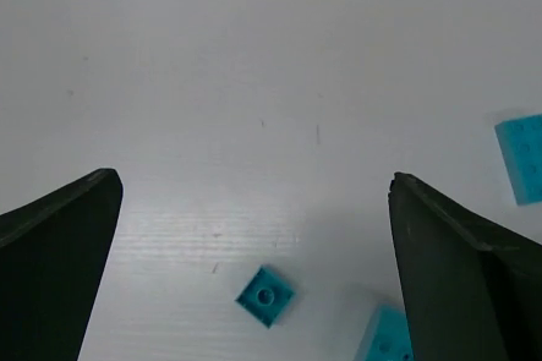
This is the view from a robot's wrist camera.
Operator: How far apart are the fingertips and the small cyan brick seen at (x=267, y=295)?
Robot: 22.3 centimetres
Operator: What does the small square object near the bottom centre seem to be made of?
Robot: It seems to be made of plastic.
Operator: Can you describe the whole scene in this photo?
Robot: A pale, lightly marked surface is seen from above, with two dark gripper fingers reaching in from the left and right. Three teal toy bricks lie on it: a small square one near the bottom centre, one cut off by the right edge, and one partly hidden behind the right finger.
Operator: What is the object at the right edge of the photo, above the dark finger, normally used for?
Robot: It is normally used for building toy models by snapping it together with matching pieces.
